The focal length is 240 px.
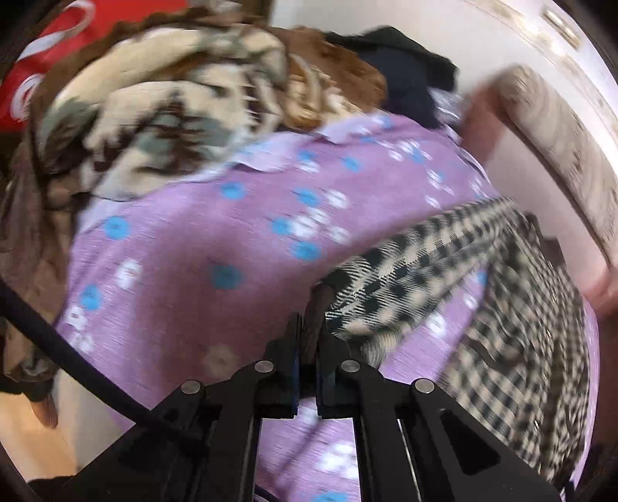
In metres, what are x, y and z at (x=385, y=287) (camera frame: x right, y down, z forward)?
(0.055, 0.020, 0.160)

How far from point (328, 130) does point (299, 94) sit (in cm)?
8.0

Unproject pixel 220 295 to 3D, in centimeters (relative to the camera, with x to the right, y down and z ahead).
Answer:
(-6.3, 2.7, 16.6)

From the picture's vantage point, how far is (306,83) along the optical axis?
278 millimetres

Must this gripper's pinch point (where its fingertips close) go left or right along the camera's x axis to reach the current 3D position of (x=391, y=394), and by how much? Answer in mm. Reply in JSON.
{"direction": "right", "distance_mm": 28}

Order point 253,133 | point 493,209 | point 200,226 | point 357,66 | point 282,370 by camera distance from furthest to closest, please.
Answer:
point 357,66
point 493,209
point 253,133
point 200,226
point 282,370

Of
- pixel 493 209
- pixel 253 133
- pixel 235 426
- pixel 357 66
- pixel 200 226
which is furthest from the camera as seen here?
pixel 357 66

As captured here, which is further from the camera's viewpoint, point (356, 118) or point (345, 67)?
point (345, 67)

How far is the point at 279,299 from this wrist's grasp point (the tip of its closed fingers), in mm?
50

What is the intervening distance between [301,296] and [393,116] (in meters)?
0.36

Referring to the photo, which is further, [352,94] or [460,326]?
[352,94]

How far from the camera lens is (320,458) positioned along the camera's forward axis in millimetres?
120

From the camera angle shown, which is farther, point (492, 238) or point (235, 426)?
point (492, 238)

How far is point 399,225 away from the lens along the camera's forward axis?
0.25m

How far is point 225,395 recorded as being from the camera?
65 mm

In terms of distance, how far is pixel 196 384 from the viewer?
6.6 cm

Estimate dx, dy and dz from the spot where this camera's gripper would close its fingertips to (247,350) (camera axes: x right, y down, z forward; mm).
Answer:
(-40, 28, 20)

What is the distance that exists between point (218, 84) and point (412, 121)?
1.223 ft

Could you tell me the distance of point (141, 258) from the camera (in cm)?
16.1

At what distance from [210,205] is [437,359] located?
0.824 ft

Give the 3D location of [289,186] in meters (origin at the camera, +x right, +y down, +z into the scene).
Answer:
(-0.018, -0.075, 0.242)

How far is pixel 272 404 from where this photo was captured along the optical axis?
65 mm

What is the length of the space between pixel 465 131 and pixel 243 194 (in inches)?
23.35

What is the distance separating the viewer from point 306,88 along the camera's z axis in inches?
11.22

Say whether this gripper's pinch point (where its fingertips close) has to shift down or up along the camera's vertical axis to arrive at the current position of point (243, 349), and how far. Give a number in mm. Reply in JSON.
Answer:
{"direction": "down", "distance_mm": 27}

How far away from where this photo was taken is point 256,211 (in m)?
0.21

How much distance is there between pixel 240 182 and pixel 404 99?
1.325 ft
